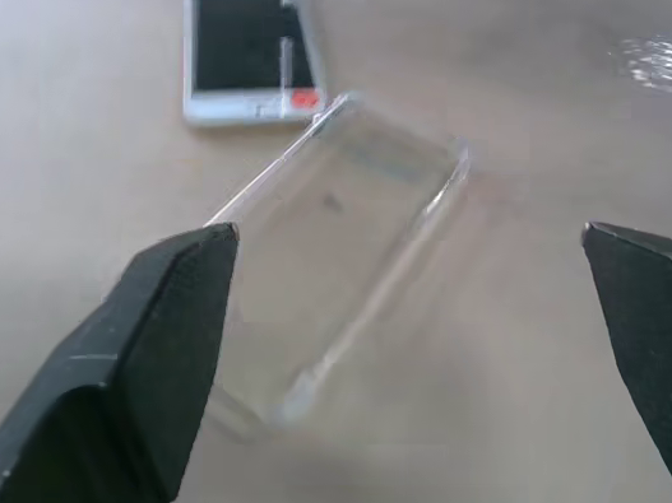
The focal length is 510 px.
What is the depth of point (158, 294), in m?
0.07
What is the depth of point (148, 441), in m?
0.06
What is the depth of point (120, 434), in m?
0.06
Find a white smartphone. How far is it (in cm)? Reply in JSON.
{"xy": [254, 70], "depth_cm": 19.9}
